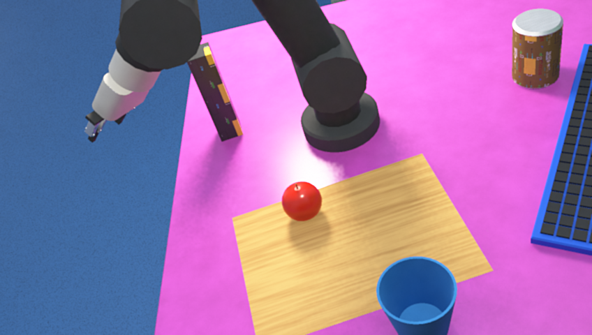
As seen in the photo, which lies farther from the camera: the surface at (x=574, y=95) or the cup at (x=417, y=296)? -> surface at (x=574, y=95)
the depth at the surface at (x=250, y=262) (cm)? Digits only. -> 86.1
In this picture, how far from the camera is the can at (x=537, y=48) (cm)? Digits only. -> 92.0
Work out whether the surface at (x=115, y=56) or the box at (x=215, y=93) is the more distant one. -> box at (x=215, y=93)
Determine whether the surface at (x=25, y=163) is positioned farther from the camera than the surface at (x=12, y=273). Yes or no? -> yes
